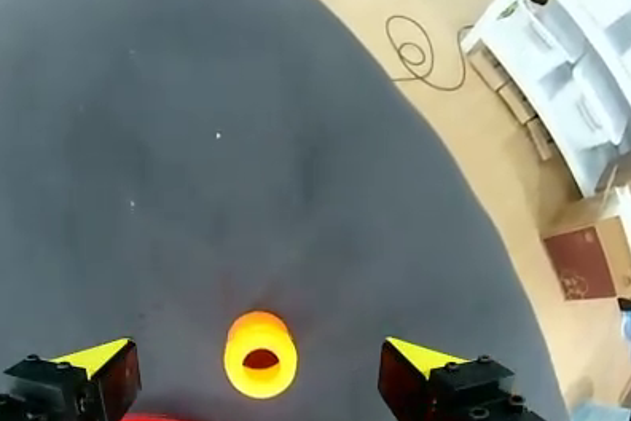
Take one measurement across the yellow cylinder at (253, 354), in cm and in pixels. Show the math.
Physical size ≈ 2.8 cm
Opposite edges: (225, 354), (297, 354)
Apparent size = 297 - 225 = 72 px
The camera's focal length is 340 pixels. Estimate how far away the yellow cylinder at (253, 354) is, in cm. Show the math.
Distance from the camera = focal length * physical size / apparent size = 340 * 2.8 / 72 = 13.2 cm
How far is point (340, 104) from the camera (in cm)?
18.7
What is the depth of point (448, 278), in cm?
17.3
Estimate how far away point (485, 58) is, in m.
1.071
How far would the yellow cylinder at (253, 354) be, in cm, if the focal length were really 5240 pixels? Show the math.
Distance from the camera = focal length * physical size / apparent size = 5240 * 2.8 / 72 = 203.8 cm
